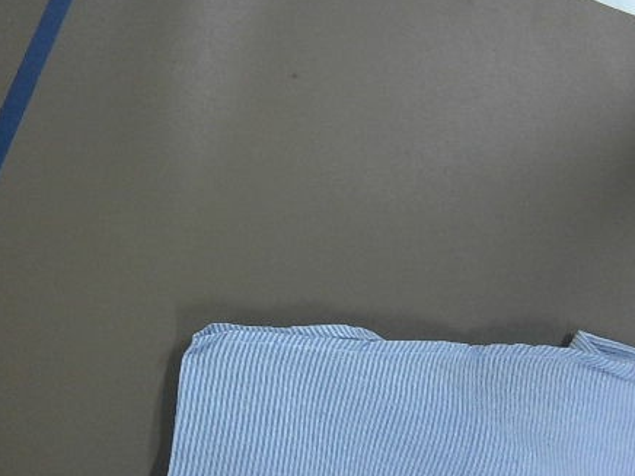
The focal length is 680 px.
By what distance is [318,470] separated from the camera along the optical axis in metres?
0.31

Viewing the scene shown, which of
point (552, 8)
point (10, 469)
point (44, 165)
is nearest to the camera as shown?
point (10, 469)

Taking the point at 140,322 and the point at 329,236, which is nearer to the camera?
the point at 140,322

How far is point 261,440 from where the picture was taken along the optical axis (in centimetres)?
30.7

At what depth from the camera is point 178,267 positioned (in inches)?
12.30

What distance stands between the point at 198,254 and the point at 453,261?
0.432 ft

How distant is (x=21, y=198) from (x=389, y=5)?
0.712 ft

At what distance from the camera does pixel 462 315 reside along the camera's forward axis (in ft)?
1.15

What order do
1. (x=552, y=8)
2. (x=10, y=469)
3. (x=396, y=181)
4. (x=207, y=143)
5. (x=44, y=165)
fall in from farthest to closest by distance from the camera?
1. (x=552, y=8)
2. (x=396, y=181)
3. (x=207, y=143)
4. (x=44, y=165)
5. (x=10, y=469)

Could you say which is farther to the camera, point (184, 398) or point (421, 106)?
point (421, 106)

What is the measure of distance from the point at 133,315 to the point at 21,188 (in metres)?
0.08

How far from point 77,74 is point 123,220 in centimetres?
7.4

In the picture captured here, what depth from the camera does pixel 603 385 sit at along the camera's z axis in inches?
14.29

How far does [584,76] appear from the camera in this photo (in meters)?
0.40

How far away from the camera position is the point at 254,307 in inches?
12.60

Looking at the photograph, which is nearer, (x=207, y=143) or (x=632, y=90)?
(x=207, y=143)

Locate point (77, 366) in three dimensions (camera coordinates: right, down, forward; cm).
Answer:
(-10.5, 5.6, 29.2)

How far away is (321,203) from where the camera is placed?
0.34 meters

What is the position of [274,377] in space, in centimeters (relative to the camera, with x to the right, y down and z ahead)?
(-2.0, 6.5, 31.5)

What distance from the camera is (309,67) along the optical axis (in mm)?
350

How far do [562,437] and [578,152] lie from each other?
0.508 ft

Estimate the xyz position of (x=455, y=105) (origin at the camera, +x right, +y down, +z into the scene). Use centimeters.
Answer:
(7.4, -7.2, 37.1)

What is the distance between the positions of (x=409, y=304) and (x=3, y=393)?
19.3cm
